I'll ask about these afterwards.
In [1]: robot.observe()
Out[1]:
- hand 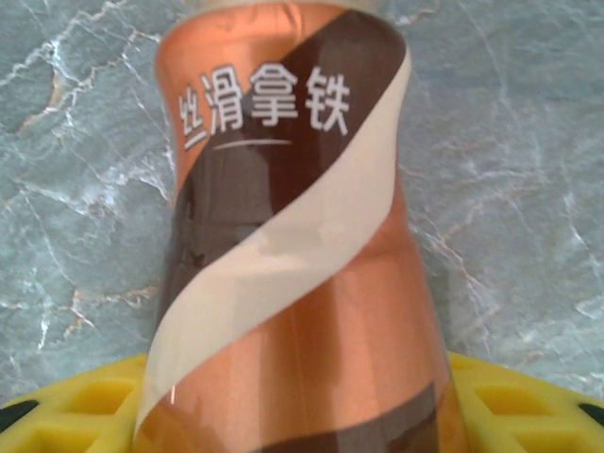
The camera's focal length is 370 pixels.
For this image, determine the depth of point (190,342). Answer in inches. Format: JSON {"estimate_in": 2}
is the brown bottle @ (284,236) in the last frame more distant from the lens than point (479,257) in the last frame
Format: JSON {"estimate": false}
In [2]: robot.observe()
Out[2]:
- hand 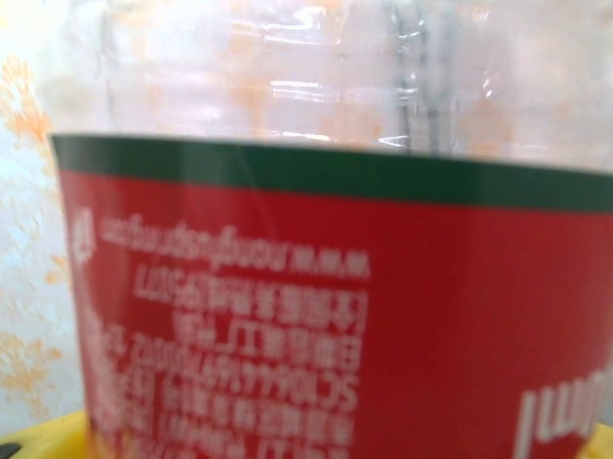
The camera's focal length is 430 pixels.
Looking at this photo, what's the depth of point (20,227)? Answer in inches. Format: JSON {"estimate_in": 12}
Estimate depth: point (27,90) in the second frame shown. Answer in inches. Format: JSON {"estimate_in": 11}
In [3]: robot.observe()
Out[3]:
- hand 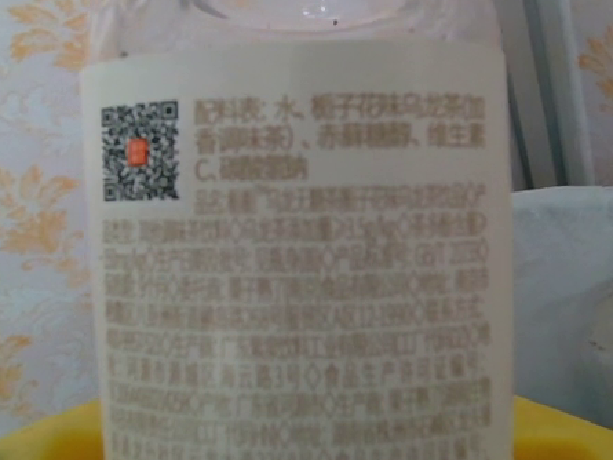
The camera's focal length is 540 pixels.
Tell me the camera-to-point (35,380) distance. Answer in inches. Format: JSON {"estimate_in": 12}
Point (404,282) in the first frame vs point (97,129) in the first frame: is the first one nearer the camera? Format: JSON {"estimate": true}
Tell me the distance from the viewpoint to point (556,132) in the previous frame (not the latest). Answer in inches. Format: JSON {"estimate_in": 10}
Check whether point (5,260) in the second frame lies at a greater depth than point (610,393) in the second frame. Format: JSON {"estimate": true}
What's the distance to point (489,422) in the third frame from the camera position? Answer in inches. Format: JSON {"estimate_in": 2}
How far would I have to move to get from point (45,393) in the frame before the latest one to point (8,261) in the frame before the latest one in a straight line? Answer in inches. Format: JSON {"estimate_in": 4}
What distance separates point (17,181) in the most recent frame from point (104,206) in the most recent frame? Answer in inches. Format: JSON {"estimate_in": 9}
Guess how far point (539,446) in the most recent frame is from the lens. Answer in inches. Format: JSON {"estimate_in": 3}
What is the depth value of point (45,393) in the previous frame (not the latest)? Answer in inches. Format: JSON {"estimate_in": 13}
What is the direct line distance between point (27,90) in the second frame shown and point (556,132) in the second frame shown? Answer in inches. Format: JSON {"estimate_in": 13}
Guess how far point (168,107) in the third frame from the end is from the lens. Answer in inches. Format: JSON {"estimate_in": 3}
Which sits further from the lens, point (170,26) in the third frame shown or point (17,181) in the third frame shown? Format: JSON {"estimate": "point (17,181) in the third frame shown"}
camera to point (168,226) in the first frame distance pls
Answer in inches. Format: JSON {"estimate_in": 3}
